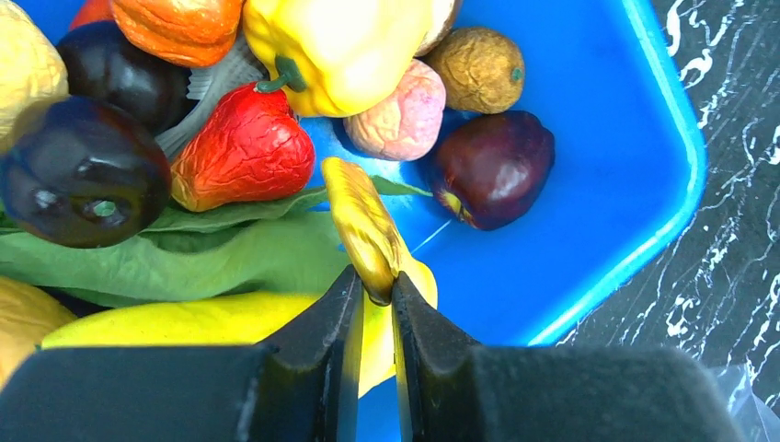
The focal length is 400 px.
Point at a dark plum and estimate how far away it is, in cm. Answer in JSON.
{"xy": [492, 166], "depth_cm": 23.1}
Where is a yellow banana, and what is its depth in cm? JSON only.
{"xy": [363, 221], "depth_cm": 13.3}
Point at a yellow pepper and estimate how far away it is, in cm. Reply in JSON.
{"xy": [340, 51], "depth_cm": 17.4}
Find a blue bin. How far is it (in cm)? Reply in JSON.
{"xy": [644, 138], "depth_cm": 20.6}
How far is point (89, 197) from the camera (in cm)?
15.4
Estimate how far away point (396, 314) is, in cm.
10.7
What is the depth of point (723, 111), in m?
0.352
